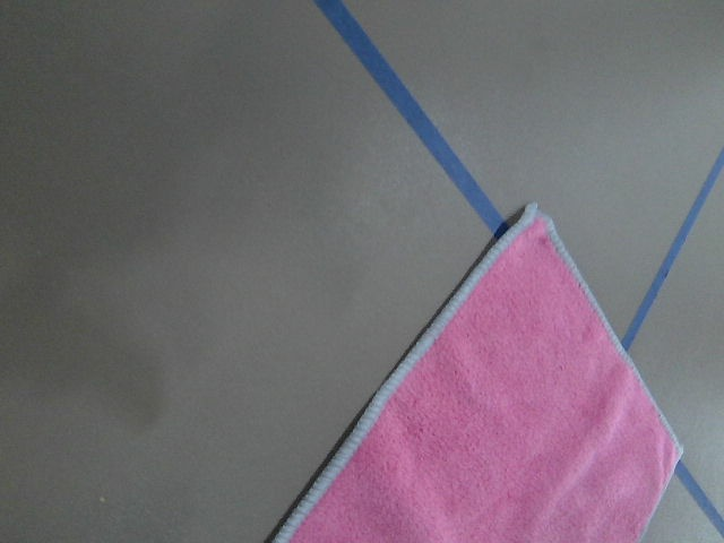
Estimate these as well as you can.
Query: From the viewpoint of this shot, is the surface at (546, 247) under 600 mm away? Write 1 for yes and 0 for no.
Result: 1
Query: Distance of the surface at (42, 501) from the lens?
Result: 151 mm
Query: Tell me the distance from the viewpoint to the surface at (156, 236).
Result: 162 mm
